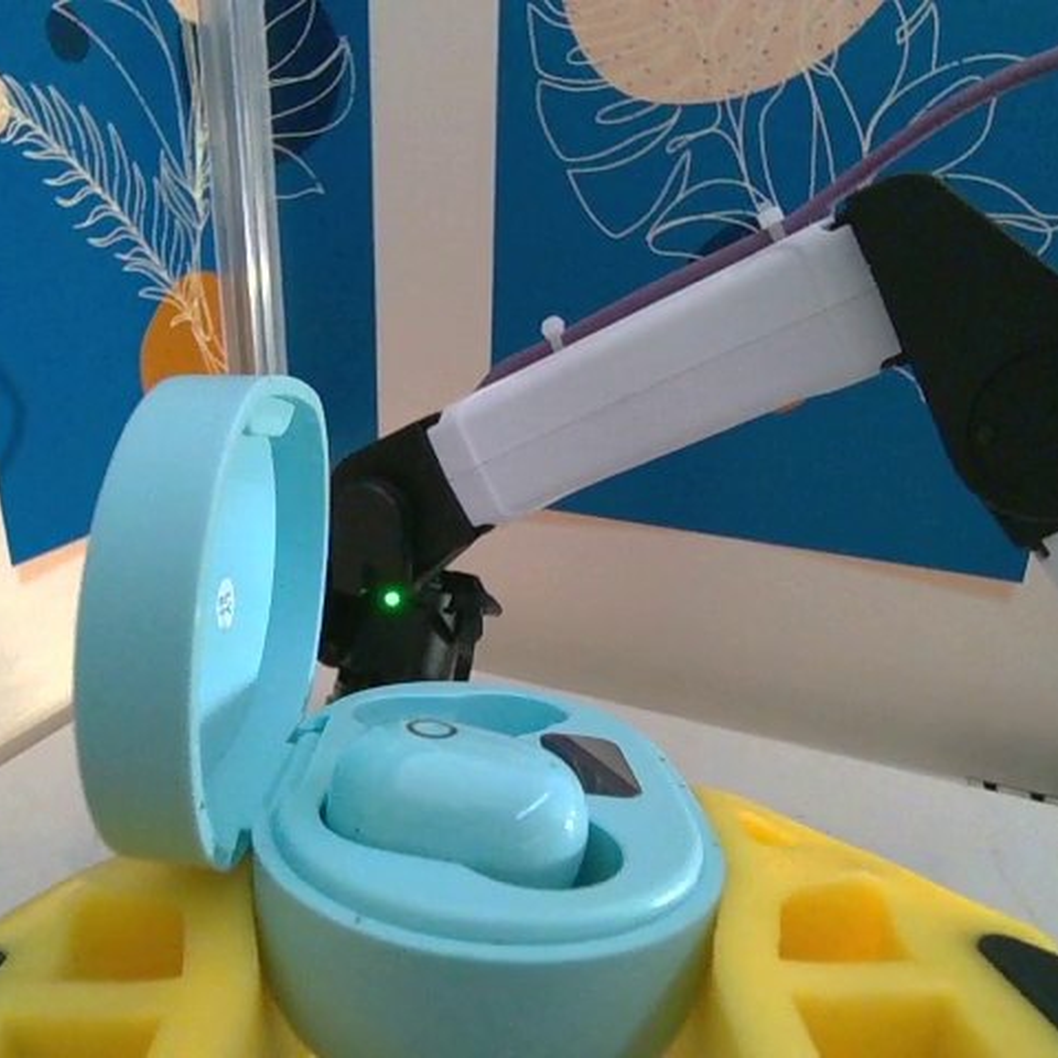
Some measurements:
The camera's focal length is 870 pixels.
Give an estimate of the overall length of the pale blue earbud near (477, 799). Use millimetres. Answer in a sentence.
The estimated length of the pale blue earbud near (477, 799) is 21 millimetres.
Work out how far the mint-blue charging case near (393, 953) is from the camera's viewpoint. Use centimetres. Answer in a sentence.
The mint-blue charging case near (393, 953) lies at roughly 5.6 centimetres from the camera.
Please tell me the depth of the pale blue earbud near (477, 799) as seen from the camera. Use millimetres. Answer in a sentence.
Relative to the camera, the pale blue earbud near (477, 799) sits at a depth of 66 millimetres.
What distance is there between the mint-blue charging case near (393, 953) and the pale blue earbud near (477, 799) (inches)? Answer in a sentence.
The Euclidean distance from the mint-blue charging case near (393, 953) to the pale blue earbud near (477, 799) measures 0.5 inches.
